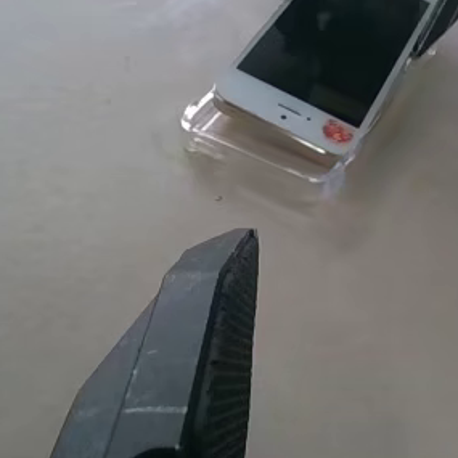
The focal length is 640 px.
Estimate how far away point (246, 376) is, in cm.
8.2
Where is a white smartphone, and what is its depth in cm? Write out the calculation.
Position in the image: (322, 66)
Edges: (274, 17), (397, 80)
Size in pixels = sqrt((397 - 274)**2 + (80 - 17)**2) = 138 px
Physical size ~ 5.4 cm
Distance from the camera = focal length * physical size / size in pixels = 640 * 5.4 / 138 = 25.0 cm
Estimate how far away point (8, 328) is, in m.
0.156
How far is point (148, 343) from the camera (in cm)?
6.9
